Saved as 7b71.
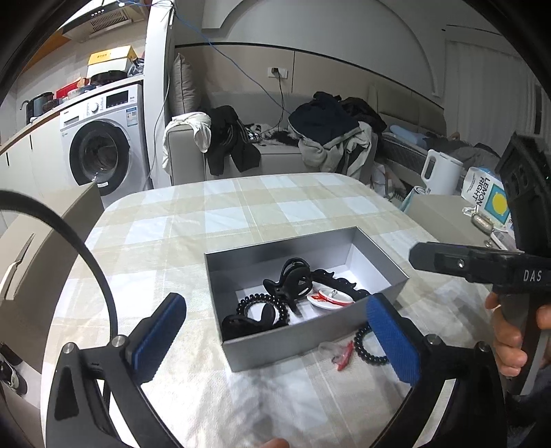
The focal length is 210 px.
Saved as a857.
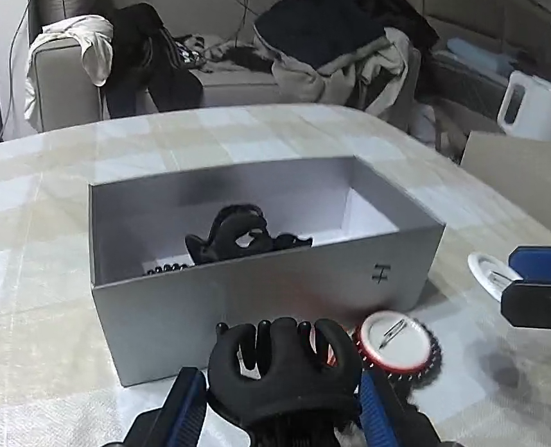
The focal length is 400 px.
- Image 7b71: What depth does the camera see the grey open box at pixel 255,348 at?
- The depth of the grey open box at pixel 255,348 is 141 mm.
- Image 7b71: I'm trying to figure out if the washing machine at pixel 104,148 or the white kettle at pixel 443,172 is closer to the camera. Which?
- Between the washing machine at pixel 104,148 and the white kettle at pixel 443,172, the one more in the foreground is the white kettle.
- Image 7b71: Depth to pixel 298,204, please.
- The distance between the camera and pixel 298,204 comes out to 427 mm.
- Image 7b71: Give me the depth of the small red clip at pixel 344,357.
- Along the camera's viewing axis, the small red clip at pixel 344,357 is 161 mm out.
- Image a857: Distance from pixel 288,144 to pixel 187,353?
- As the crow flies, pixel 187,353 to pixel 288,144 is 337 mm.
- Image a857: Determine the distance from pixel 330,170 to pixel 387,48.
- As the crow flies, pixel 330,170 to pixel 387,48 is 1238 mm.
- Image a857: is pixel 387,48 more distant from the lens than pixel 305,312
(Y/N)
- Y
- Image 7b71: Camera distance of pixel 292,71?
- Pixel 292,71 sits 1443 mm from the camera.
